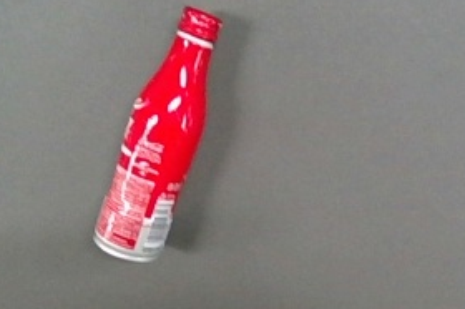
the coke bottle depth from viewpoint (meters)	0.448
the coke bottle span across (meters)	0.050
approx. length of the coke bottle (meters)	0.185
